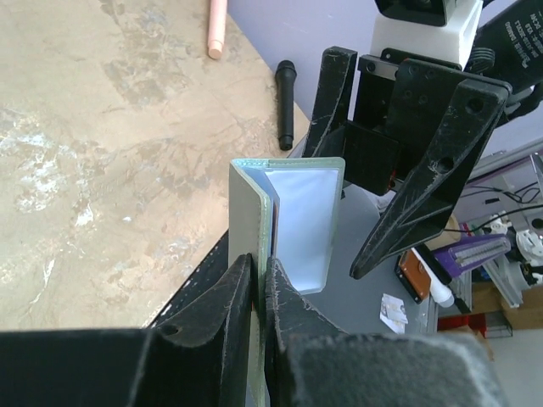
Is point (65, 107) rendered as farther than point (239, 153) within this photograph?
No

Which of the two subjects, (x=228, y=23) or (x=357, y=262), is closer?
(x=357, y=262)

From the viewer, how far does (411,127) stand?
0.678 ft

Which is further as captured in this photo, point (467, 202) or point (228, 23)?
point (467, 202)

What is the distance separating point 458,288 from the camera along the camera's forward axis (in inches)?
41.28

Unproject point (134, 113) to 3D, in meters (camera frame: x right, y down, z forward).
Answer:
(-0.204, -0.133, 0.471)

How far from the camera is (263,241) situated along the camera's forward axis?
0.439 ft

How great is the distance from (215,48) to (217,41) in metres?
0.02

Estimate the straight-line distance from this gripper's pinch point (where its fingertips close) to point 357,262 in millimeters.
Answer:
68

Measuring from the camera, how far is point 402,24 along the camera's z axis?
0.20m

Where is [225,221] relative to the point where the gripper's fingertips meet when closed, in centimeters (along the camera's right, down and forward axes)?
(-7.2, 0.0, 36.6)

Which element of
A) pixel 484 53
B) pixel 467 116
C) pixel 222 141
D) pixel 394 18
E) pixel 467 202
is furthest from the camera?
pixel 467 202

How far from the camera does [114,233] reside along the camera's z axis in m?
0.39

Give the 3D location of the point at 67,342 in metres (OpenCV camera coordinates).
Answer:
(-0.020, 0.013, 0.031)

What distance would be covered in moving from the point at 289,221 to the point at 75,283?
27.3cm

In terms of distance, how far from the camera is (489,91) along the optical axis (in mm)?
162

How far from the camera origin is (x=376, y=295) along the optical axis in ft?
2.33

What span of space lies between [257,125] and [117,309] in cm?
42.5

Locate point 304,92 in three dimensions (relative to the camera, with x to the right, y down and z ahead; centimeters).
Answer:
(6.6, -27.5, 79.9)

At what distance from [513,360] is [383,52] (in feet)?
9.78

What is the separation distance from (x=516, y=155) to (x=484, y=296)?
78.40 inches

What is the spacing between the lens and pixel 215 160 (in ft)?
1.80

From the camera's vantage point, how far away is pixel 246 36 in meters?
0.76

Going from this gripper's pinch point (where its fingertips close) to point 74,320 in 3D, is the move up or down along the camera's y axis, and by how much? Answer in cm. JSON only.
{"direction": "down", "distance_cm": 9.2}

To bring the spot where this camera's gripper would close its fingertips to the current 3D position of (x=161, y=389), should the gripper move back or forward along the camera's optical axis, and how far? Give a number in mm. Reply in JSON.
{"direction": "back", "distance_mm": 117}

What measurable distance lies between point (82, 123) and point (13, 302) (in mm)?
222

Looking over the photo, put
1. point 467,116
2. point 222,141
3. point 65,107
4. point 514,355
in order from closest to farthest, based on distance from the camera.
point 467,116
point 65,107
point 222,141
point 514,355
